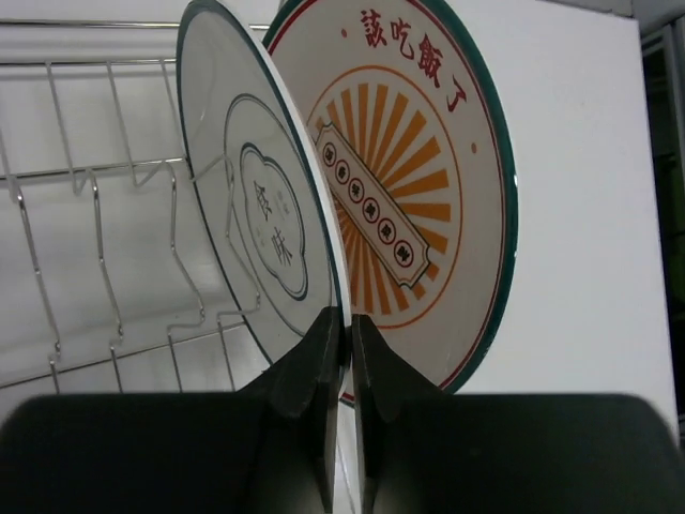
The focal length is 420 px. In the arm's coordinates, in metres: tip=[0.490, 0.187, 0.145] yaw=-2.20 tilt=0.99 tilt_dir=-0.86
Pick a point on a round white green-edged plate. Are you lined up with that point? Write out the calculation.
Round white green-edged plate: pixel (389, 80)
Where the gripper would land if lowered straight down: (270, 314)
Offset right in the image ≈ 0.012 m
Offset up in the image ≈ 0.085 m
Image right, in the arm's axes = (cos(yaw), sin(yaw)) = (cos(-2.20), sin(-2.20)) = (-0.589, -0.808)
Image up, in the arm's axes = (-sin(yaw), cos(yaw)) = (0.808, -0.589)
Move = offset right · image right + offset up · image up = 0.012 · (-0.589, -0.808) + 0.085 · (0.808, -0.589) = (0.062, -0.060) m
Goal = tip + move = (0.490, 0.187) + (0.062, -0.060) = (0.552, 0.127) m
Length of the move = √(0.062² + (-0.060)²) = 0.086 m
Lined up (within 0.02 m)? 0.086 ≥ 0.02, so no
